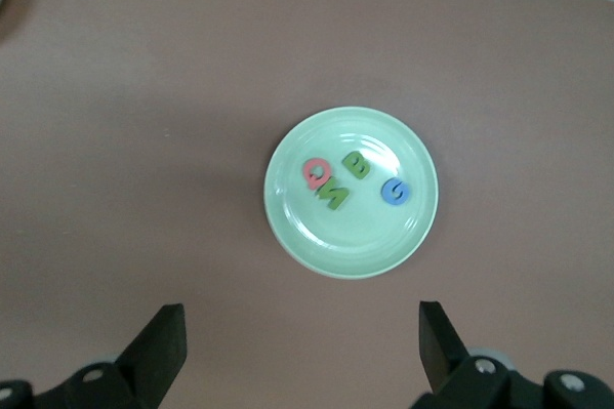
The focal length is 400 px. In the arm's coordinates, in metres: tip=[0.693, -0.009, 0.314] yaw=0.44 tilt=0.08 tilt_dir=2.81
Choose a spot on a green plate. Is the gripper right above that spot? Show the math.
Green plate: at (352, 178)
Where the gripper would land: (331, 199)
Gap right in the picture ≈ 0.024 m
Gap up in the picture ≈ 0.024 m
Picture right, in the arm's axes = (cos(yaw), sin(yaw)) = (cos(0.44), sin(0.44)) = (0.905, 0.426)
Picture up, in the arm's axes = (-sin(yaw), cos(yaw)) = (-0.426, 0.905)
Move = gap right × picture right + gap up × picture up = 0.024 × (0.905, 0.426) + 0.024 × (-0.426, 0.905) = (0.011, 0.032) m
Target = tip + move = (0.693, -0.009) + (0.011, 0.032) = (0.704, 0.023) m
Distance to move = √(0.011² + 0.032²) = 0.034 m
Lined up (within 0.02 m)? 0.034 ≥ 0.02, so no
